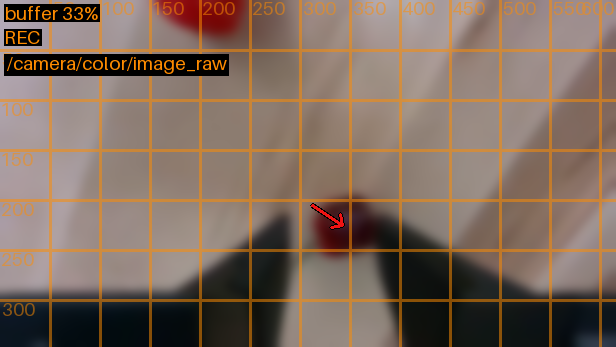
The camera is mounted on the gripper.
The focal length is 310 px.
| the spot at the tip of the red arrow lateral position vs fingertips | Right by 0.1 cm. |
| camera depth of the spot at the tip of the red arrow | 10.4 cm. |
